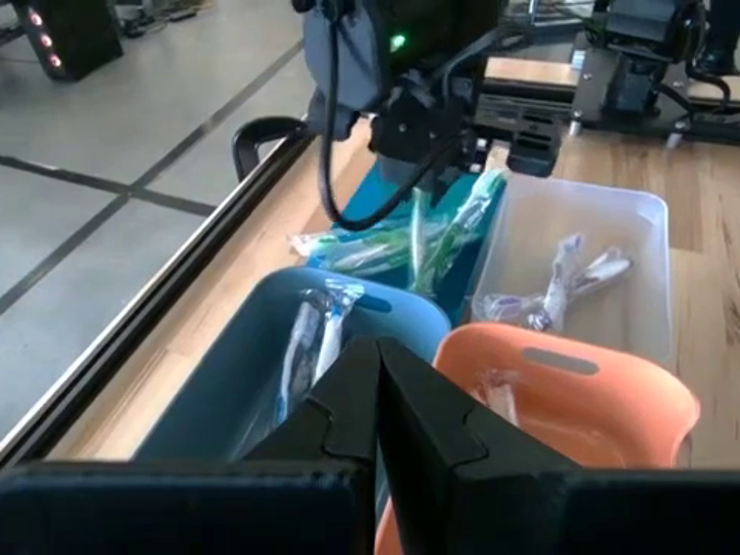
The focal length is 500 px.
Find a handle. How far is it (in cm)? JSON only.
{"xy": [265, 130], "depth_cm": 62.2}
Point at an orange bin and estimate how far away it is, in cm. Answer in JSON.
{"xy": [605, 406], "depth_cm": 32.2}
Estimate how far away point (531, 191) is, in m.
0.459
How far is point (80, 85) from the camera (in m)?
3.096
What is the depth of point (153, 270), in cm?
178.3
